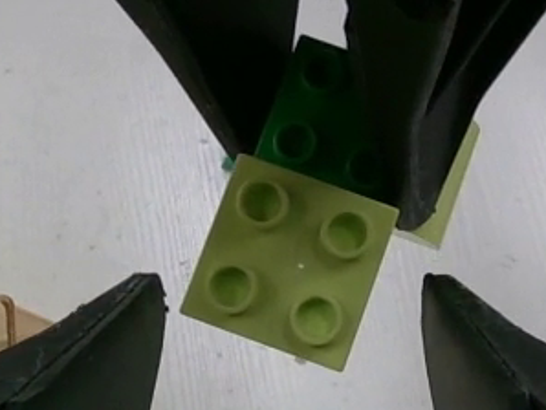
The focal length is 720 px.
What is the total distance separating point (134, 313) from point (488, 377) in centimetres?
6.6

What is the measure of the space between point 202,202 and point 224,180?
0.65 inches

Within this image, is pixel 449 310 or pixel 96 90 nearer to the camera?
pixel 449 310

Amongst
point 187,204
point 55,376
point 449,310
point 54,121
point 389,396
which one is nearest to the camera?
point 55,376

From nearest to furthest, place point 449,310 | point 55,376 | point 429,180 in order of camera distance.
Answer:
point 55,376
point 449,310
point 429,180

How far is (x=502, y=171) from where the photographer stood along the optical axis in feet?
1.192

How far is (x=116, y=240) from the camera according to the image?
0.385m

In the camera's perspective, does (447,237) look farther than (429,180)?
Yes

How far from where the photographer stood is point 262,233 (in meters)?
0.128

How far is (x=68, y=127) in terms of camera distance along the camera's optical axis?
1.345 ft

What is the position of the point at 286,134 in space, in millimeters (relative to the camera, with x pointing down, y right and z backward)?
(-15, 3, -149)

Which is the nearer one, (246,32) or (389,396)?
(246,32)

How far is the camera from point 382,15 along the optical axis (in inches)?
3.70

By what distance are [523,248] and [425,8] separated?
0.939 feet

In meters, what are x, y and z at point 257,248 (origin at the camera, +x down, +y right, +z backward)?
(0.008, -0.003, -0.128)

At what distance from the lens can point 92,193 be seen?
396 millimetres

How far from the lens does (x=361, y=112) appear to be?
0.148m

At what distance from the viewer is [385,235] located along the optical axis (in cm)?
12.7

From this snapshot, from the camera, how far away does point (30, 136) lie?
16.22 inches

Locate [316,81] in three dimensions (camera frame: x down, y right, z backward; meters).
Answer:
(-0.026, 0.009, -0.151)

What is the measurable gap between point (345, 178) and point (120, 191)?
267mm

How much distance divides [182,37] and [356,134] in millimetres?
40
